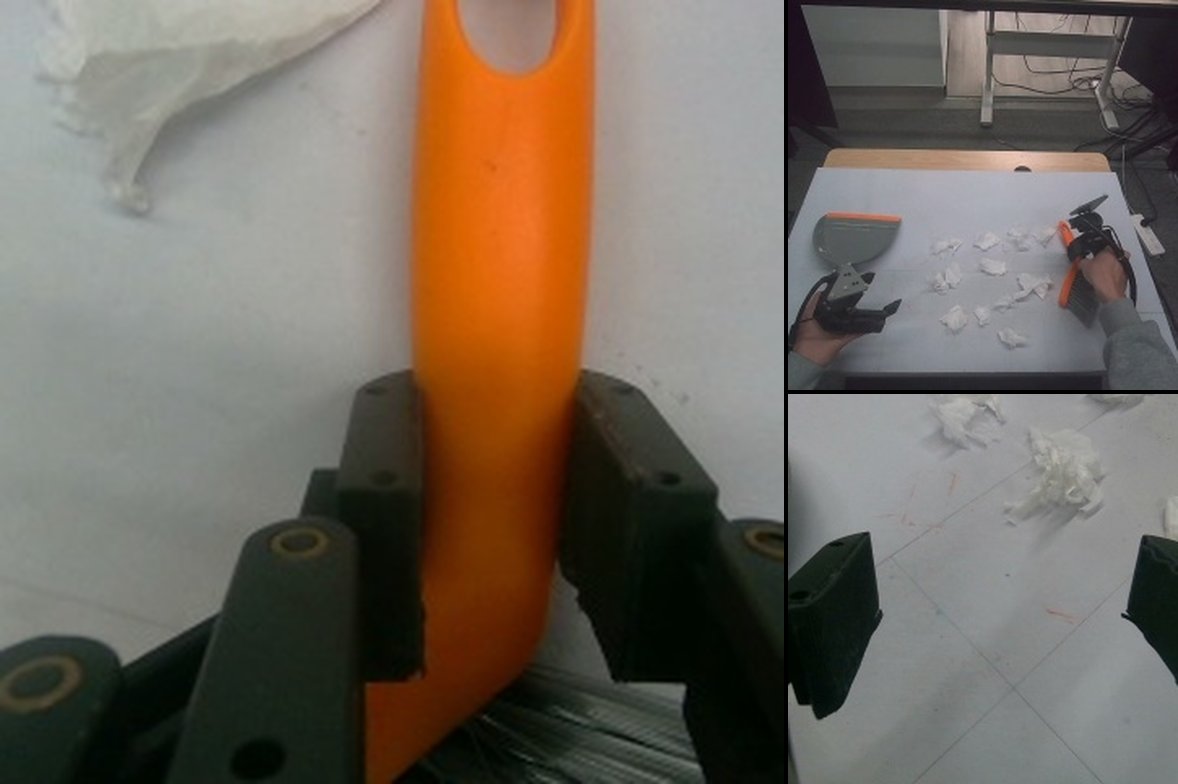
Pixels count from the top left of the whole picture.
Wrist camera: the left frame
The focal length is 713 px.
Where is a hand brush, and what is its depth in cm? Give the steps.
Location: (497, 259)
Edges: (458, 721), (511, 73)
Size in the image = sqrt((511 - 458)^2 + (721 - 73)^2) = 650 px
Physical size: about 7.9 cm
Distance from the camera = focal length * physical size / size in the image = 713 * 7.9 / 650 = 8.7 cm
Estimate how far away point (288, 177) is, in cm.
11.0
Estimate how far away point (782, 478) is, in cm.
11.2
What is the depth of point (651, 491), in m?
0.070
